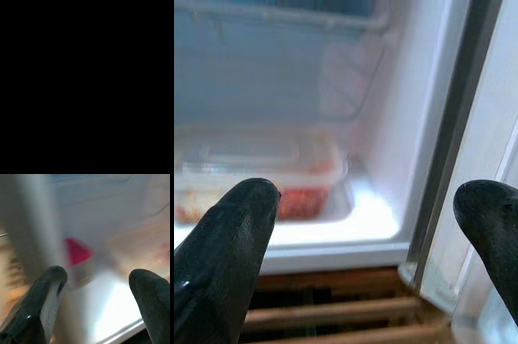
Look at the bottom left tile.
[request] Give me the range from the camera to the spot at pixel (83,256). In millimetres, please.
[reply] Maybe 263 mm.
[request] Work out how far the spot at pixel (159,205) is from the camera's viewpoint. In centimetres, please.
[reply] Maybe 40.3 cm.
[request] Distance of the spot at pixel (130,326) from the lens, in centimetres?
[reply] Depth: 22.4 cm.
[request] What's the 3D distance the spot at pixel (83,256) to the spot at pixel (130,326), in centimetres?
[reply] About 13.9 cm.
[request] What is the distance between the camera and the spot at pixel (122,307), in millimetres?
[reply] It's about 248 mm away.
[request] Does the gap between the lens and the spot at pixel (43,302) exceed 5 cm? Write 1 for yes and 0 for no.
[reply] 1
